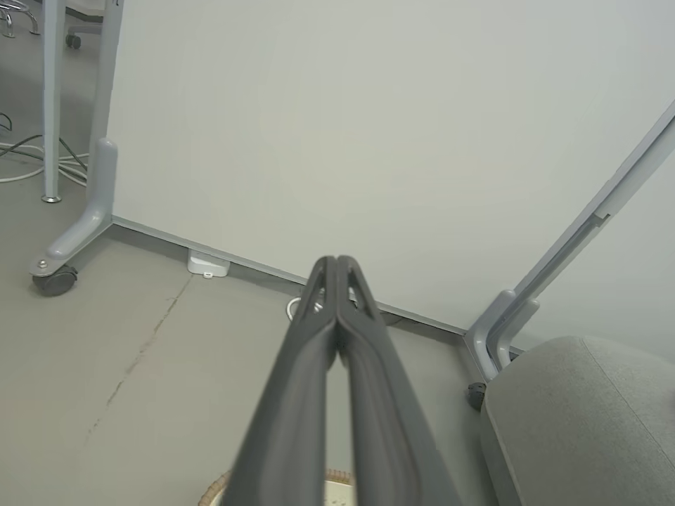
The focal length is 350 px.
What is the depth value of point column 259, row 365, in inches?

27.0in

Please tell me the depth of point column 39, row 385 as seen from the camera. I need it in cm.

50.7cm

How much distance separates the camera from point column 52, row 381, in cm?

51.7cm

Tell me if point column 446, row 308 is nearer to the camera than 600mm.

no

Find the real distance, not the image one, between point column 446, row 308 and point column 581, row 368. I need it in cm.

37.1cm

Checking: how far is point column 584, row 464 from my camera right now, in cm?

46.0cm

